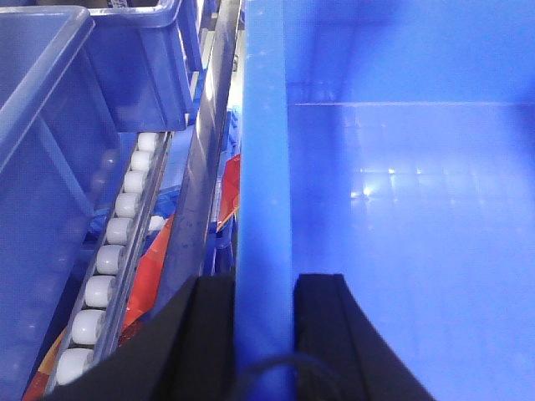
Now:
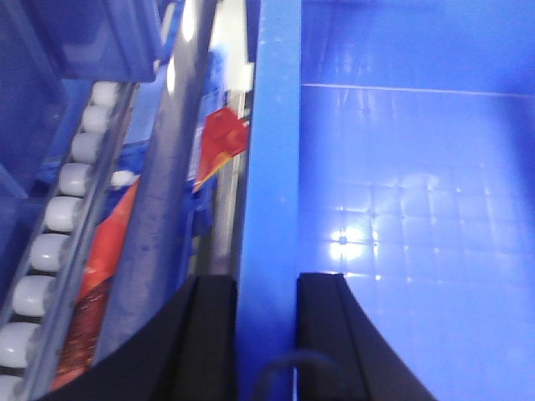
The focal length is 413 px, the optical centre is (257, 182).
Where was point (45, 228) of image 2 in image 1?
[95, 271]
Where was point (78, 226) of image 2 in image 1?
[122, 269]
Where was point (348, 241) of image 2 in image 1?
hidden
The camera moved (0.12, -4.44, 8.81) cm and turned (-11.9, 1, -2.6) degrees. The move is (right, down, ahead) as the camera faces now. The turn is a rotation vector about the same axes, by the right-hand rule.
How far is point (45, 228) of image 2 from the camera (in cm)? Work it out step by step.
Same point in image 1: (95, 271)
Lens distortion: small
Corrected for the turn = (95, 271) rotated by (11.9, -1, 2.6) degrees = (88, 177)
Parallax in y = 177 - 228 = -51 px
Pixels from centre = 177 - 182 = -5 px
Depth = (focal length * move down - pixels from centre * move ahead) / parallax = (413 * (-4.44) - (-5) * 8.81) / (-51) = (-1833.72 - (-44.05)) / (-51) = -1789.67 / (-51) = 35.1 cm
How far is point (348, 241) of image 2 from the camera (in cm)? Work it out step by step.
Same point in image 1: hidden, so can't triangulate
Estimated depth: about 29.2 cm
